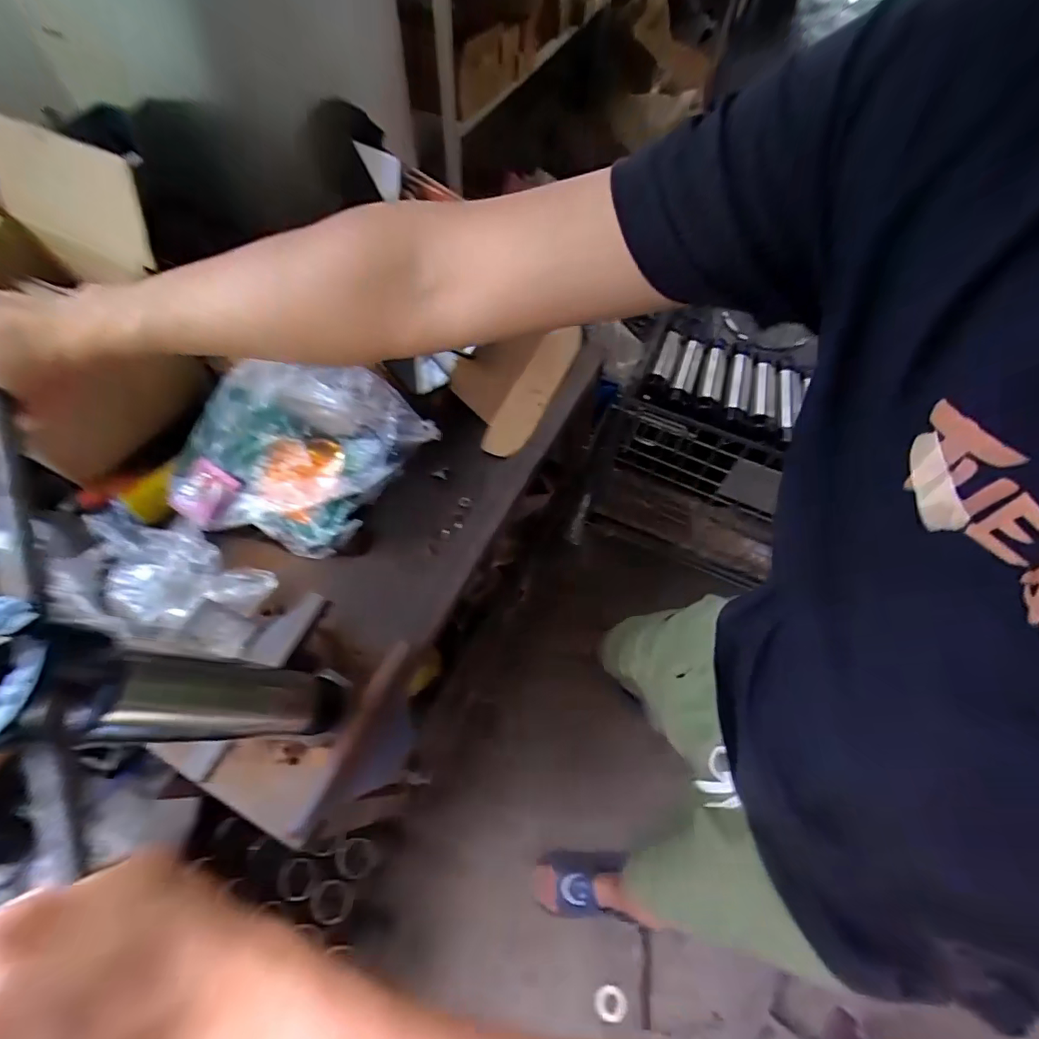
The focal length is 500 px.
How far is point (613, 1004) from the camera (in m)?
1.079
